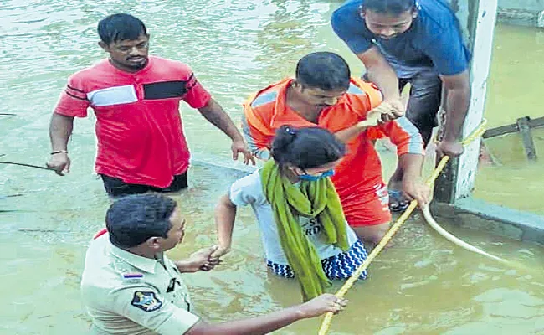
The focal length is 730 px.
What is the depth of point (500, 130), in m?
5.590
